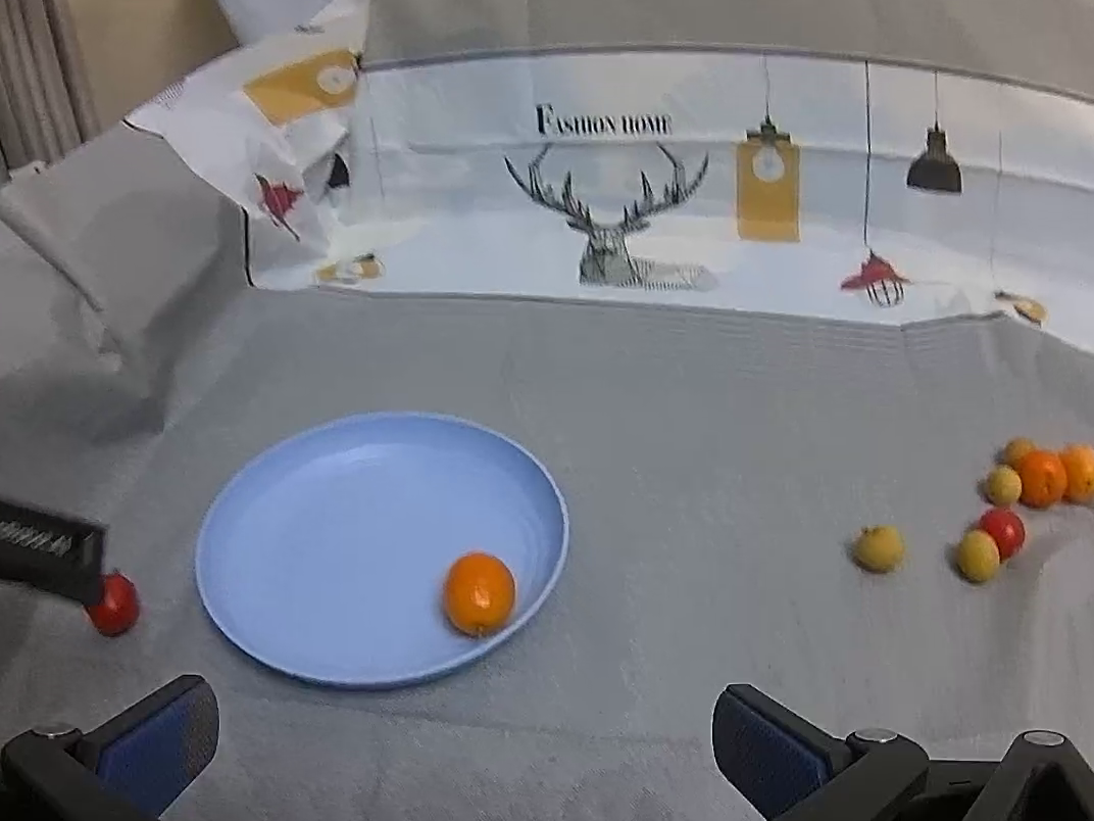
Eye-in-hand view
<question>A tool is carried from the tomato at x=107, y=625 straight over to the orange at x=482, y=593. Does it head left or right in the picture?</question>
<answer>right</answer>
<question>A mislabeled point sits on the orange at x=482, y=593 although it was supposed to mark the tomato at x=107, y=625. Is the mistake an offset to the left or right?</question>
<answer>right</answer>
